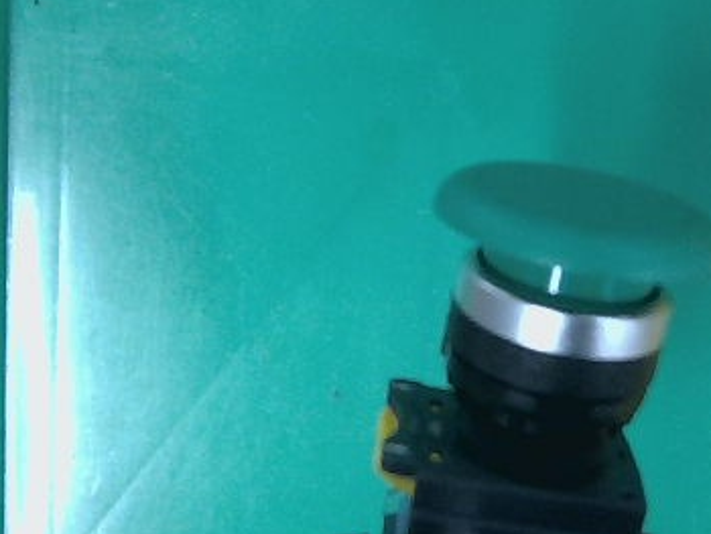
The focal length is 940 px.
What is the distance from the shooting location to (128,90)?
22.7 cm

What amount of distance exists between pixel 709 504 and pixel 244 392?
121 mm

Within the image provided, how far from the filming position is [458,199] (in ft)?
0.468

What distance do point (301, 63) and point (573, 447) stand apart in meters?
0.125

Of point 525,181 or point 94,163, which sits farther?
point 94,163

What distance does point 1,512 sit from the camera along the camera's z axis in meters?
0.246

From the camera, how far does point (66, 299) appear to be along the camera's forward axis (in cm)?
23.7

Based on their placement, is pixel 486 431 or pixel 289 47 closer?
pixel 486 431

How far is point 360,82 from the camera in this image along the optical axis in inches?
8.78

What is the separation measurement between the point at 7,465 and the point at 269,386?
7.0cm

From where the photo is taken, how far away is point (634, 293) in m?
0.130

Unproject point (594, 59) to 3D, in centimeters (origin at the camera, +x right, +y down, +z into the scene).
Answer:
(5.6, -4.9, 21.9)

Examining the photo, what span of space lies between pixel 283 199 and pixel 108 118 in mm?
45

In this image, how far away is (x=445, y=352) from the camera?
0.469 ft

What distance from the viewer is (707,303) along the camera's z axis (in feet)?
0.747

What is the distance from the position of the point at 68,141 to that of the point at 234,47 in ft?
0.150

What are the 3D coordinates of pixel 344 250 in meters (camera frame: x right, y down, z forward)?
(-0.003, -0.004, 0.230)

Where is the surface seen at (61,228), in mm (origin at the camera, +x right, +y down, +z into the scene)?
(-71, -9, 234)

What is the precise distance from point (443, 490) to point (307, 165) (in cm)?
11.6

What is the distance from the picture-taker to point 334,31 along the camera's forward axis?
22.1cm

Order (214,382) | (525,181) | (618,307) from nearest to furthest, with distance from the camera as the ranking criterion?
(618,307), (525,181), (214,382)

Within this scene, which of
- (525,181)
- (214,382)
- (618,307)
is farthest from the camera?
(214,382)

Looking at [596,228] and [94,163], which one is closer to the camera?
[596,228]
